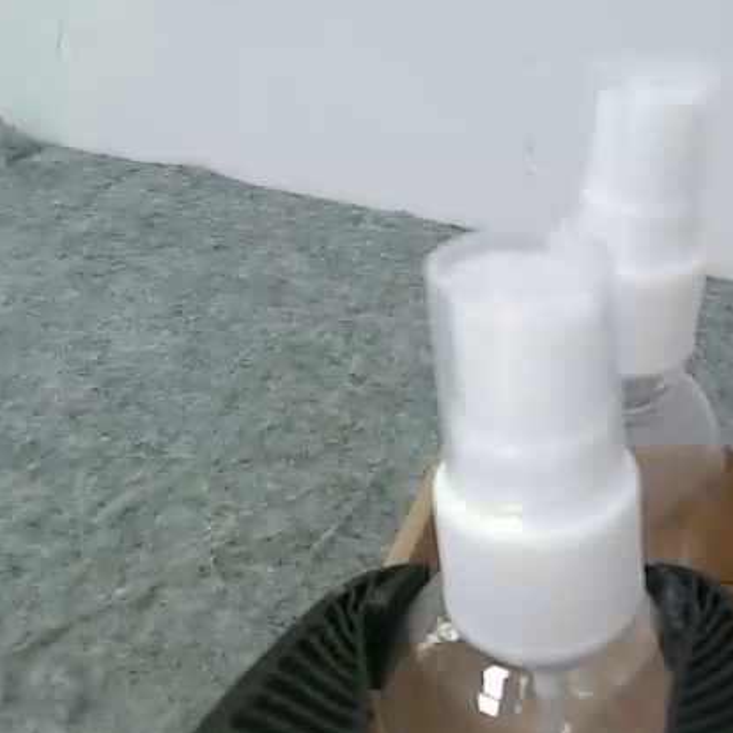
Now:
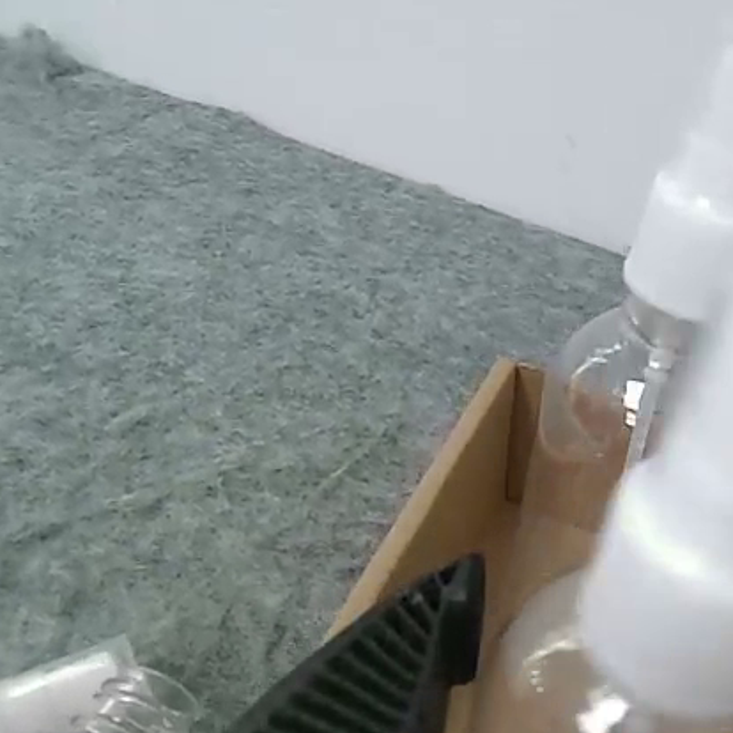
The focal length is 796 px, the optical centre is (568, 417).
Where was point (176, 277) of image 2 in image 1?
[151, 350]
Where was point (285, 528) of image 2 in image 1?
[281, 599]
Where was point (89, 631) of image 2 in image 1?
out of view
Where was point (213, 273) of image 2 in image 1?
[187, 340]
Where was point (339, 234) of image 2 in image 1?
[310, 279]
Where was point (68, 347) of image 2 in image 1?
[51, 442]
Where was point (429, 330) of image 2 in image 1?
[408, 366]
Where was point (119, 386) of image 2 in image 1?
[105, 475]
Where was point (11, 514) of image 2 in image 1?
[11, 624]
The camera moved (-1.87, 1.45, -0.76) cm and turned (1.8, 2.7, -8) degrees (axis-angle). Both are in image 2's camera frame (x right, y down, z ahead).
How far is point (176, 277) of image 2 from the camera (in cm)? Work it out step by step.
Match in image 1: (151, 350)
Lens distortion: small
With the camera's turn undone = (151, 350) rotated by (-1.8, -2.7, 8) degrees = (116, 312)
Disparity in x = 116 - 176 = -60 px
Pixels from centre = 116 - 568 = -452 px
Depth = (focal length * move right - pixels from centre * move ahead) / disparity = (796 * (-1.87) - (-452) * (-0.76)) / (-60) = (-1488.52 - 343.52) / (-60) = -1832.04 / (-60) = 30.5 cm
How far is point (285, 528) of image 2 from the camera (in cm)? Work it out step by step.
Match in image 1: (281, 599)
Lens distortion: small
With the camera's turn undone = (281, 599) rotated by (-1.8, -2.7, 8) degrees = (211, 584)
Disparity in x = 211 - 285 = -74 px
Pixels from centre = 211 - 568 = -357 px
Depth = (focal length * move right - pixels from centre * move ahead) / disparity = (796 * (-1.87) - (-357) * (-0.76)) / (-74) = (-1488.52 - 271.32) / (-74) = -1759.84 / (-74) = 23.8 cm
